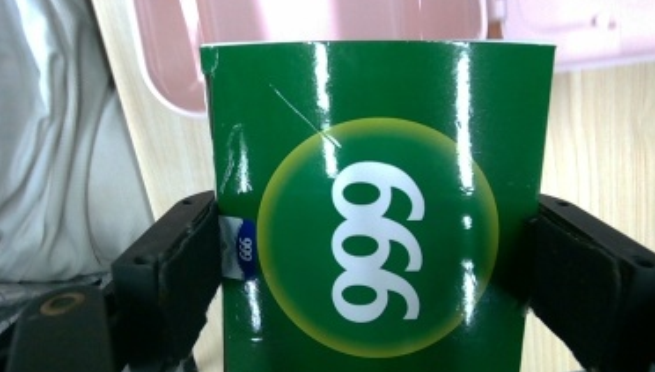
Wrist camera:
[request] what is distance between the spot at pixel x=319, y=346 and the glossy green box at pixel x=375, y=221
Round it.
[reply] 3 cm
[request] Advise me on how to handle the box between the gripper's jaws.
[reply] Grip its sides gently to avoid crushing it.
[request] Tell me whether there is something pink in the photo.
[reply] Yes, there is a pink plastic container in the background.
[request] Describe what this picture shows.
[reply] A shiny green box with white digits in a circle is between two black gripper jaws, with a pink container on a light wooden surface behind it and grey fabric to the left.
[request] Is the glossy green box at pixel x=375, y=221 more in the foreground than the spot at pixel x=71, y=171? Write 1 for yes and 0 for no.
[reply] 1
[request] How far would I have to move to get from the spot at pixel x=145, y=245 to the spot at pixel x=245, y=279 in a straight line? Round it.
[reply] 2 cm
[request] Tell me the distance between the camera and the spot at pixel x=319, y=346. Round it.
[reply] 8 cm
